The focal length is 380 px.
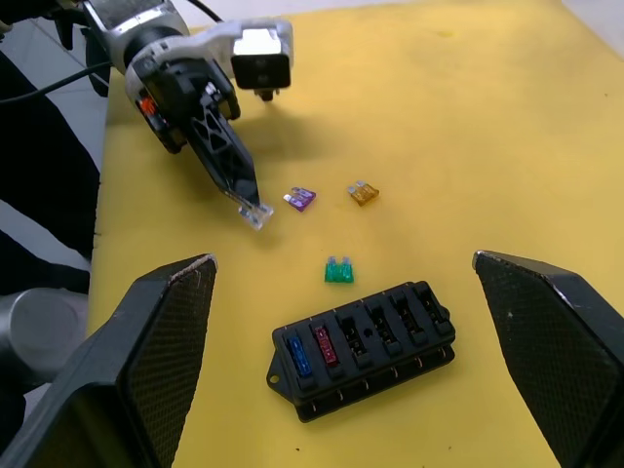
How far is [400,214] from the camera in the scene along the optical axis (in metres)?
0.282

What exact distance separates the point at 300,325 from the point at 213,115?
14.5cm

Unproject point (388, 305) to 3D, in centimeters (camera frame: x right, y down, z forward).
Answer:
(4.1, 4.1, 20.9)

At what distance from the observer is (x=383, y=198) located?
0.289 metres

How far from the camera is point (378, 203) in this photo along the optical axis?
0.287 m

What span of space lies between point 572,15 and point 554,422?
1.835ft

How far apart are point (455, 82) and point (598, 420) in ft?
1.241

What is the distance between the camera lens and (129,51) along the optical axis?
0.874 feet

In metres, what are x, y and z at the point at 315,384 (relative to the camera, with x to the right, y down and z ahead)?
(0.001, 0.074, 0.183)

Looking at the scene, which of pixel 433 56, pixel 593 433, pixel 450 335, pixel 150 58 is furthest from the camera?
pixel 433 56

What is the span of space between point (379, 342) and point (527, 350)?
12.1cm

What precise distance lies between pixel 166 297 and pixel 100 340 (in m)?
0.013

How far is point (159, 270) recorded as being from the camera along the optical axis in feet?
0.268

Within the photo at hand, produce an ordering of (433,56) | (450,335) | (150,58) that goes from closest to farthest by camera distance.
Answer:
(450,335) → (150,58) → (433,56)

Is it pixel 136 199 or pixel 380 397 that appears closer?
pixel 380 397

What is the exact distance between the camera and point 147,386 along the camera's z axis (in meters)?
0.063

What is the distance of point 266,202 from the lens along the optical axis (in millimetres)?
279

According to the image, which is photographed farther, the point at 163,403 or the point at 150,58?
the point at 150,58

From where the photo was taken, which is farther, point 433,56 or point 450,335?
point 433,56

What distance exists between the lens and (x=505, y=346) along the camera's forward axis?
0.091m

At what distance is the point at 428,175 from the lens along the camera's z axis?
306mm

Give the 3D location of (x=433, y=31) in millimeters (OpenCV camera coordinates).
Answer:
(135, -226, 431)

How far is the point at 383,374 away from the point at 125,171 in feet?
0.769
